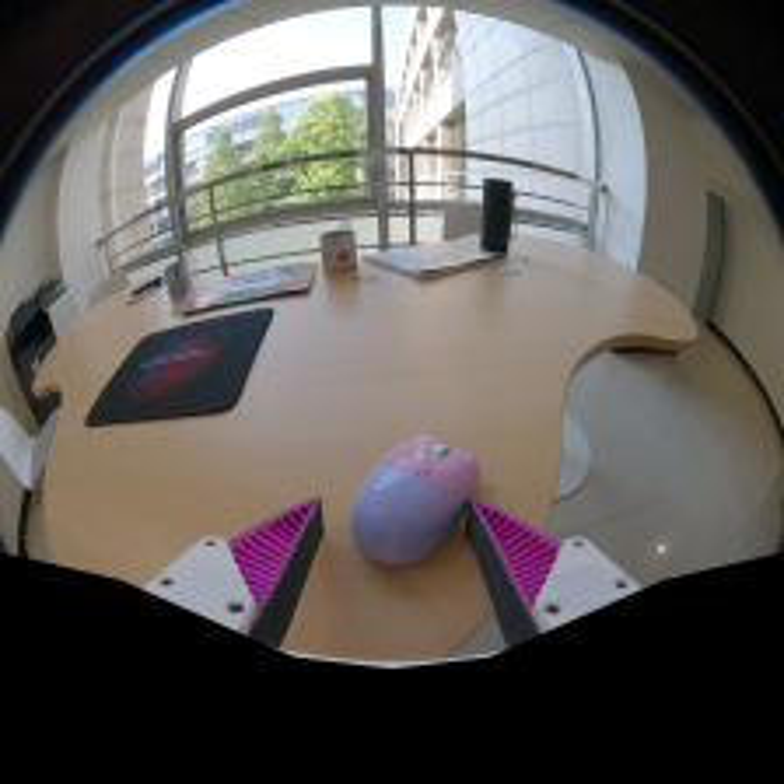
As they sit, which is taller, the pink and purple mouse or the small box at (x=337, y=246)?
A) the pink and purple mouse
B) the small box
B

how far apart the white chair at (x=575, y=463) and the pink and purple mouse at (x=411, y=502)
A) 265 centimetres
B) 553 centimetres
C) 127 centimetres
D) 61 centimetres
C

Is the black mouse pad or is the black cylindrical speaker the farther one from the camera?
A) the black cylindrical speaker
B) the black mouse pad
A

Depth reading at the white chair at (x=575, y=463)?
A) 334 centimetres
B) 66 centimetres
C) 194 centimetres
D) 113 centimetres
D

